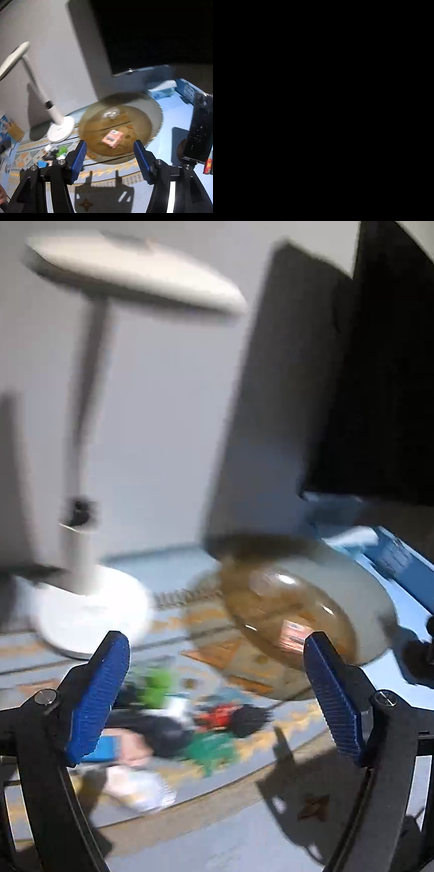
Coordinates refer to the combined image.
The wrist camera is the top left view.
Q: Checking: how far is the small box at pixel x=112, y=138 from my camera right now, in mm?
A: 295 millimetres.
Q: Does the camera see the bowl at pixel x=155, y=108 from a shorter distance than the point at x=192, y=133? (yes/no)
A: No.
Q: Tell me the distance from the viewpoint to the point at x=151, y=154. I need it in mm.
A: 80 millimetres.
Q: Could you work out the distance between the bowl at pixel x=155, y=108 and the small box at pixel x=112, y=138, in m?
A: 0.17 metres.
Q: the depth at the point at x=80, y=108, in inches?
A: 20 inches.
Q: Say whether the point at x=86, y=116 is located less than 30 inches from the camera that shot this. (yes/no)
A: Yes.
